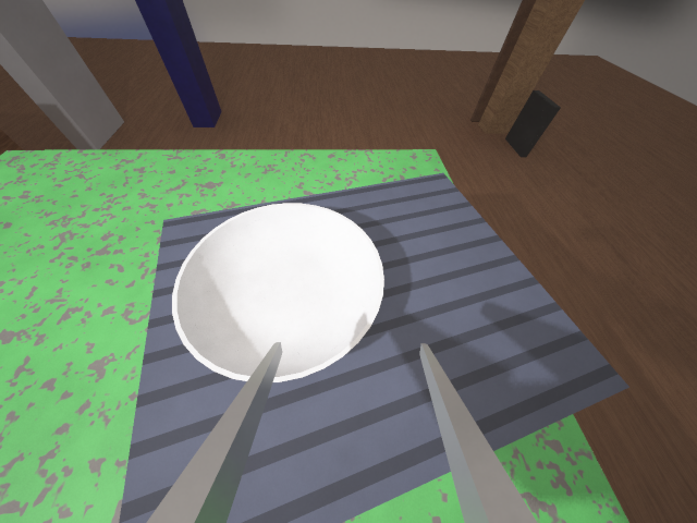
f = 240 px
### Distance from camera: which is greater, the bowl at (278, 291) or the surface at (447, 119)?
The surface at (447, 119)

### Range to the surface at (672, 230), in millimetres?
Roughly 1631 millimetres

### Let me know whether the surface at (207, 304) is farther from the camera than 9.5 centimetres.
Yep

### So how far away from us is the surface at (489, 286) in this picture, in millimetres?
Roughly 228 millimetres

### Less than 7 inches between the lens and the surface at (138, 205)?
Nope

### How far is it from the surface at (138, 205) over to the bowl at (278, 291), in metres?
Roughly 0.201 metres

